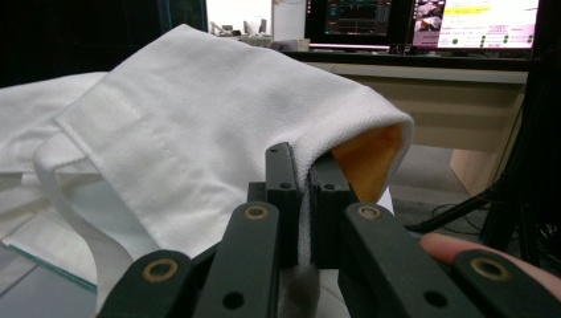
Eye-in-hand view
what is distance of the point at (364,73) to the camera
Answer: 1.47m
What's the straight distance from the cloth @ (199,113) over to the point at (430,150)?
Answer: 2.54m
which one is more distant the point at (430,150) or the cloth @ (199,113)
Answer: The point at (430,150)
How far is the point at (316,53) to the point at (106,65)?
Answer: 1.06m
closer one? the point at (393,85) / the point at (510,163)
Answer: The point at (510,163)
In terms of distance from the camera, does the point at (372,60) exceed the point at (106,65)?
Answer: No
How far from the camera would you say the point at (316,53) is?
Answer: 1.17m
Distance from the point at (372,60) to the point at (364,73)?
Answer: 0.33m
